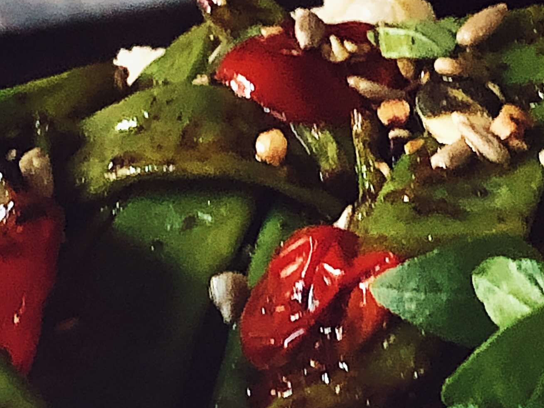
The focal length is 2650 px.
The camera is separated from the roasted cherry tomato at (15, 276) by 44.2 cm.
